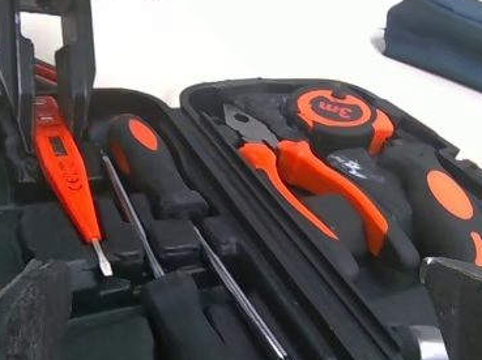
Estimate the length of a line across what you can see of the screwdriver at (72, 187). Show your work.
Physical size ~ 1.5 cm
Edges: (57, 195), (87, 180)
Apparent size = sqrt((87 - 57)**2 + (195 - 180)**2) = 34 px
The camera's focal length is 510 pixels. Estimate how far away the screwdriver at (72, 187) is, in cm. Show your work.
Distance = focal length * physical size / apparent size = 510 * 1.5 / 34 = 22.5 cm
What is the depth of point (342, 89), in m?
0.34
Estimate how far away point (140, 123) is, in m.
0.27
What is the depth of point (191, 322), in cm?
17.7
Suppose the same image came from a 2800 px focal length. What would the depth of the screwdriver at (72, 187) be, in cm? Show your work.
Distance = focal length * physical size / apparent size = 2800 * 1.5 / 34 = 123.5 cm
